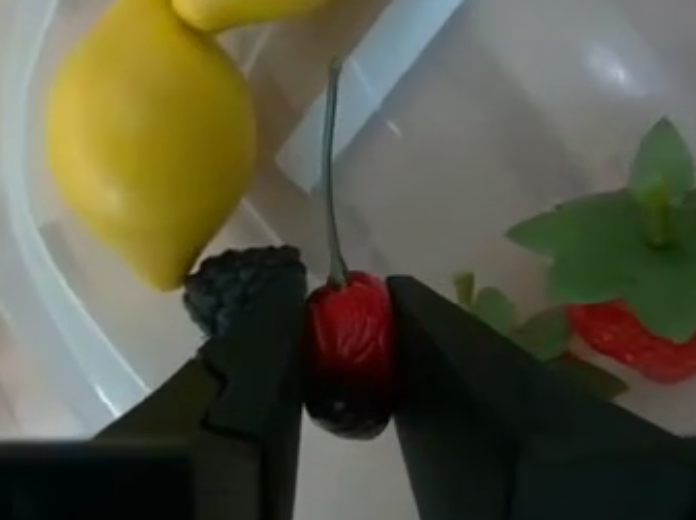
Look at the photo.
Input: If this photo is mirrored horizontally, which side of the blackberry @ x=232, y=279 will the tupperware be on, right or left?
1) left
2) right
Output: 1
Input: Which way would a fan aimed from the blackberry at the tupperware push the air, right or left as seen by the camera?
1) right
2) left
Output: 1
